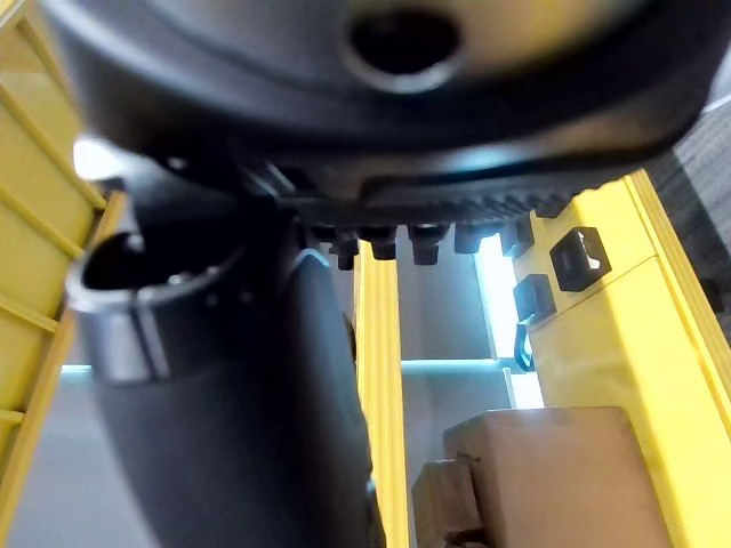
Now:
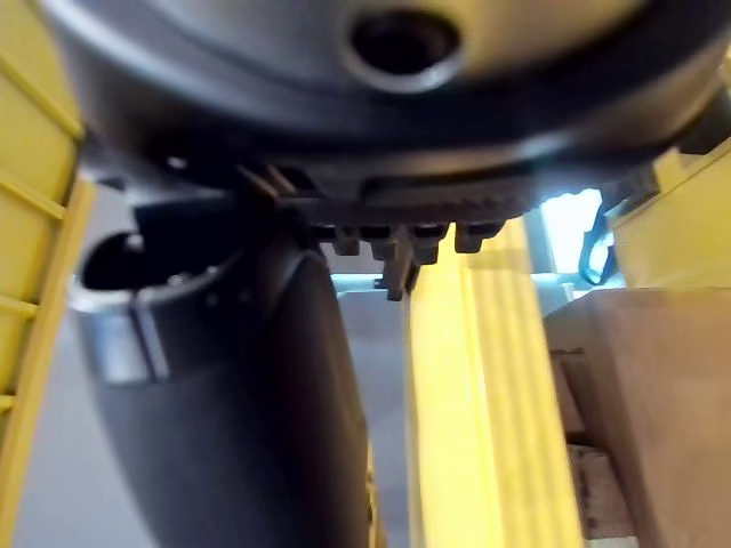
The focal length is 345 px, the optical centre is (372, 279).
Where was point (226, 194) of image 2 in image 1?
on the gripper
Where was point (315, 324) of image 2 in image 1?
on the gripper
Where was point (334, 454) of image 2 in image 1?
on the gripper
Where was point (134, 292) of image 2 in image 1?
on the gripper
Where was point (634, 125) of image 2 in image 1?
on the gripper
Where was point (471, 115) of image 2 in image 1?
on the gripper
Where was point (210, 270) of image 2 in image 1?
on the gripper
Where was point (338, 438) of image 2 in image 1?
on the gripper
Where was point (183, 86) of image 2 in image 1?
on the gripper
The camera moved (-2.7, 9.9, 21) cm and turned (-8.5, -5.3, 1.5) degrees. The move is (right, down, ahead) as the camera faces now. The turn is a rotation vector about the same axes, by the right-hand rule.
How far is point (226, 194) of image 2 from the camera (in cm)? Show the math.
Same point in image 1: it moves with the camera, so can't triangulate
Estimated depth: about 5.6 cm
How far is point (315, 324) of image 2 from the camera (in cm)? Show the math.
Same point in image 1: it moves with the camera, so can't triangulate
Estimated depth: about 6.8 cm
